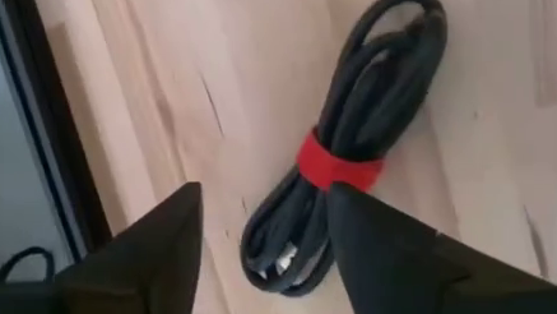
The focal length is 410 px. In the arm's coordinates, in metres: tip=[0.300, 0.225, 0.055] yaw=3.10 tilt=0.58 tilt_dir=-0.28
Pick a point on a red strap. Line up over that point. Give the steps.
Red strap: at (325, 170)
Spot straight below the gripper: (322, 166)
Offset right in the image ≈ 0.001 m
Offset up in the image ≈ -0.002 m
Image right, in the arm's axes = (cos(yaw), sin(yaw)) = (cos(3.10), sin(3.10)) = (-0.999, 0.042)
Image up, in the arm's axes = (-sin(yaw), cos(yaw)) = (-0.042, -0.999)
Move = offset right × image right + offset up × image up = 0.001 × (-0.999, 0.042) + (-0.002) × (-0.042, -0.999) = (-0.001, 0.002) m
Target = tip + move = (0.300, 0.225) + (-0.001, 0.002) = (0.299, 0.227) m
Length of the move = √((-0.001)² + 0.002²) = 0.002 m
Lined up before moving (within 0.02 m)? 0.002 < 0.02, so yes
